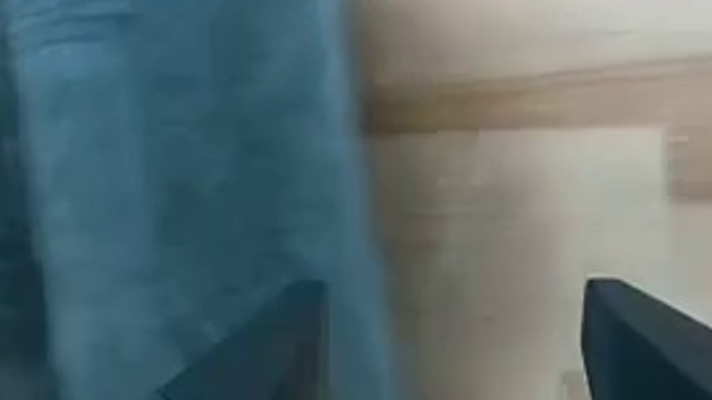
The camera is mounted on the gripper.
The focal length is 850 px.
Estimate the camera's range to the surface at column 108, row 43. 15.9 cm
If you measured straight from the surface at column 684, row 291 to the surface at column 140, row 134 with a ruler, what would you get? 10.1 cm
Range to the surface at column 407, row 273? 17.4 cm
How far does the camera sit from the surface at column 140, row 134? 15.9 cm
